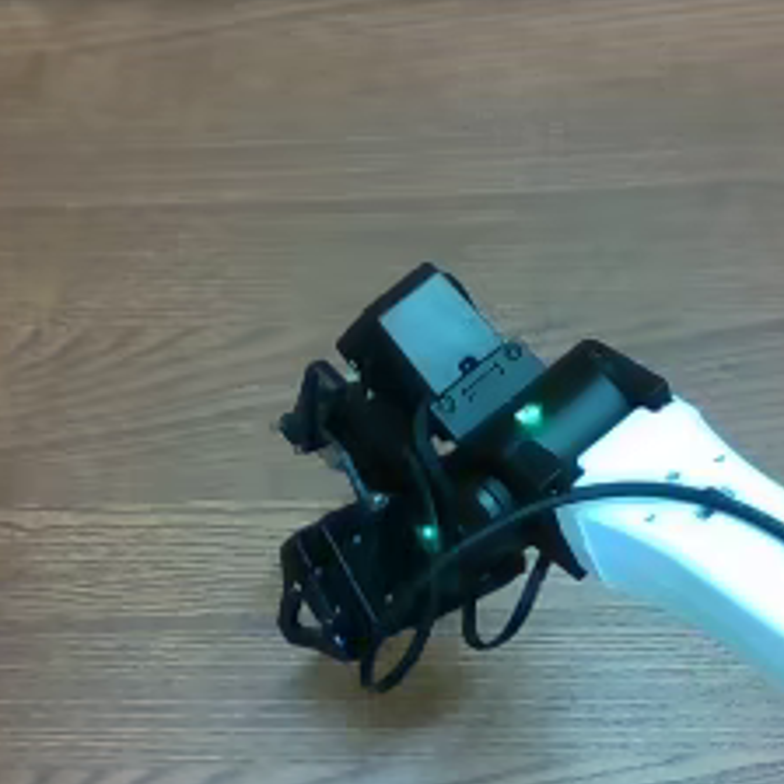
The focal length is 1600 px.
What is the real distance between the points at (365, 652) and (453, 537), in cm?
7.9
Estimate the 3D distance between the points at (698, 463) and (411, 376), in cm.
16.1
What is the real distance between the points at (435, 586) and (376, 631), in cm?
3.5
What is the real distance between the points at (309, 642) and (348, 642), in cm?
5.1
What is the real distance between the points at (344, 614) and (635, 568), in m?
0.208
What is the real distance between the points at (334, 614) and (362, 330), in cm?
14.2
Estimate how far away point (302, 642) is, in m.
0.811
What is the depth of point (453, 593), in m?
0.759
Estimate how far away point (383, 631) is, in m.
0.738
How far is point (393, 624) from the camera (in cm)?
74.3
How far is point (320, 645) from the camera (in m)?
0.794
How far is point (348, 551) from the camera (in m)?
0.745
